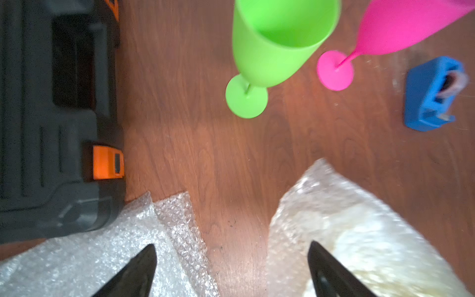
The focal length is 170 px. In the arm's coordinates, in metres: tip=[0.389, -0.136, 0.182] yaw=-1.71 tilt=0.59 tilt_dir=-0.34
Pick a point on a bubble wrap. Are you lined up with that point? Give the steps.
Bubble wrap: at (71, 264)
Where the gripper would land: (220, 199)
Gap right in the image: about -0.195 m
Gap up in the image: about -0.074 m
Image right, in the arm's axes = (cos(yaw), sin(yaw)) = (cos(-1.71), sin(-1.71)) = (-0.139, -0.990)
Image up, in the arm's axes = (-sin(yaw), cos(yaw)) = (0.990, -0.139)
Move = gap right * image right + gap up * image up = -0.195 * (-0.139, -0.990) + (-0.074) * (0.990, -0.139) = (-0.046, 0.203) m
Target = tip + move = (0.389, -0.136) + (-0.046, 0.203) = (0.343, 0.067) m
Distance to move = sqrt((-0.046)^2 + 0.203^2) = 0.208 m
Lined up (within 0.02 m)? 0.208 >= 0.02, so no
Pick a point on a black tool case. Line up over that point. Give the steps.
Black tool case: at (60, 36)
Where the gripper would land: (220, 199)
Gap right in the image: about -0.193 m
Gap up in the image: about 0.188 m
Image right, in the arm's axes = (cos(yaw), sin(yaw)) = (cos(-1.71), sin(-1.71)) = (-0.139, -0.990)
Image up, in the arm's axes = (-sin(yaw), cos(yaw)) = (0.990, -0.139)
Move = gap right * image right + gap up * image up = -0.193 * (-0.139, -0.990) + 0.188 * (0.990, -0.139) = (0.213, 0.165) m
Target = tip + move = (0.389, -0.136) + (0.213, 0.165) = (0.602, 0.029) m
Distance to move = sqrt(0.213^2 + 0.165^2) = 0.269 m
Already lined up (within 0.02 m)? 0.269 >= 0.02, so no
